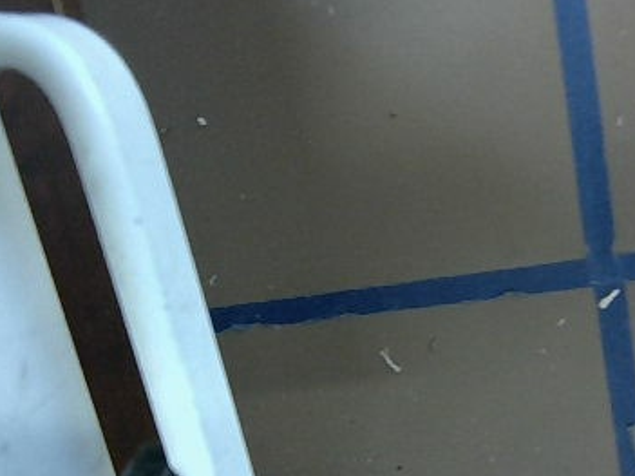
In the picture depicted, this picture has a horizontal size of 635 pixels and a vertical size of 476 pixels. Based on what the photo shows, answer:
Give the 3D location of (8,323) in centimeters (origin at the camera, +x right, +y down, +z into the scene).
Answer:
(-5.1, 1.4, 14.3)

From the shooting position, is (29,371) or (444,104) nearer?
(29,371)

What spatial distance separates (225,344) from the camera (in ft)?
1.03

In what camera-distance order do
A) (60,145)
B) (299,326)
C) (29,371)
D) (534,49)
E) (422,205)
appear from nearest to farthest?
(29,371), (60,145), (534,49), (422,205), (299,326)

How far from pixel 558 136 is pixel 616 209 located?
0.097 ft

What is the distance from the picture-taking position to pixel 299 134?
28.9 centimetres

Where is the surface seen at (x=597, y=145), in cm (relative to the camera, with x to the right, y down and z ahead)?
(8.9, -2.9, 26.1)

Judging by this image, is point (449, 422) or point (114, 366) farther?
point (449, 422)

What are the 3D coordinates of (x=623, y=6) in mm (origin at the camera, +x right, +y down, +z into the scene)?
(93, -71, 251)

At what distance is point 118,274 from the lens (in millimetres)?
128

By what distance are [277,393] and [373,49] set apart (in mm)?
128

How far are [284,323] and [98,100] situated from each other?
0.623 feet

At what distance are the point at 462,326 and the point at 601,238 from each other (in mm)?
56

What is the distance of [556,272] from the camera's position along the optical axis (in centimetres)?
27.4

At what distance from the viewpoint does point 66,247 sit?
0.19 meters

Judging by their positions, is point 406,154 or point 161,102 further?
point 161,102

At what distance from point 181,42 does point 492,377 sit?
157mm

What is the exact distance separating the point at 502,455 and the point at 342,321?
7.3 cm

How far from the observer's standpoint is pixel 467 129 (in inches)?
10.72

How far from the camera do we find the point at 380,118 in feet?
0.92

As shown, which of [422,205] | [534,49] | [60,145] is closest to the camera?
[60,145]

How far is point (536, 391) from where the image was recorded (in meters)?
0.28

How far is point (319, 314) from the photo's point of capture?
30.0 centimetres
